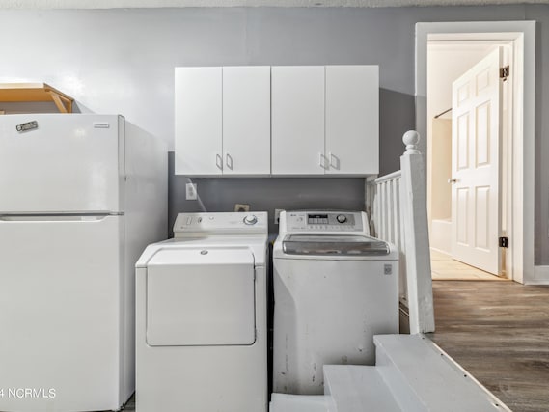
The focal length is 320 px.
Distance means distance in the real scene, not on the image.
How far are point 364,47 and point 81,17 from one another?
216cm

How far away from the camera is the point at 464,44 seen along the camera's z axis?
2487 mm

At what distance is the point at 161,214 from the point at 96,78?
119cm

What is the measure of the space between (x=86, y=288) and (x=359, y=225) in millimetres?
1618

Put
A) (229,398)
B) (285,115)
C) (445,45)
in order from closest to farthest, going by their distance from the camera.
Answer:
(229,398) → (285,115) → (445,45)

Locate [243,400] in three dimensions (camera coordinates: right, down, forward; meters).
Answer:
(-0.15, 0.94, 1.52)

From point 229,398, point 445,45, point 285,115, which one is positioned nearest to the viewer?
point 229,398

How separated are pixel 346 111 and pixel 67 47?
2.16m

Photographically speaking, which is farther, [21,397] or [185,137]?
[185,137]

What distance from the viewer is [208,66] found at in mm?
2406

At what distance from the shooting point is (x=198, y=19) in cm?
240

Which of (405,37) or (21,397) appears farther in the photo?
(405,37)

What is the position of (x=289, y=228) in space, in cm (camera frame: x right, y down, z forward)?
(10, 15, 208)

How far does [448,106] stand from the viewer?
453cm

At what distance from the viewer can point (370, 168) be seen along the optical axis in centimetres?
207

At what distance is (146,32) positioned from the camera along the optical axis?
2408 mm

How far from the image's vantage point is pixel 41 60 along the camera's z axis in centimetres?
241

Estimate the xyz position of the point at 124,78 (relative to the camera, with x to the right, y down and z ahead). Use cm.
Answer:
(-114, -97, 242)

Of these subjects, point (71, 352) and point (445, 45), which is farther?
point (445, 45)

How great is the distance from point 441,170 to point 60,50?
15.8ft

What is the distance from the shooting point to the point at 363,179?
2.40 m

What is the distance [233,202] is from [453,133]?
9.14 ft

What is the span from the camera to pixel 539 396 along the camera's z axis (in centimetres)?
100
